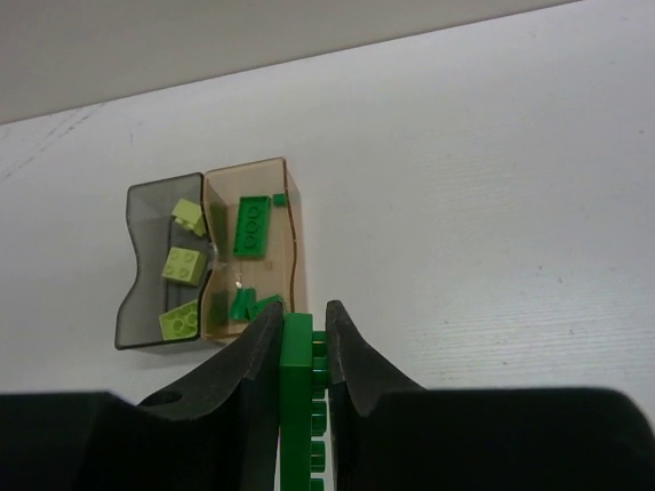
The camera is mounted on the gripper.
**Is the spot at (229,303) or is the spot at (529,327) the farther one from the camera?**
spot at (229,303)

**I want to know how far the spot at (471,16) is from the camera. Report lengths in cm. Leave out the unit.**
49.4

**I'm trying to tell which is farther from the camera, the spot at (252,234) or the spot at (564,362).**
spot at (252,234)

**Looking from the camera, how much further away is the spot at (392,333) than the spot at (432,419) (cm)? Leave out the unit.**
36.6

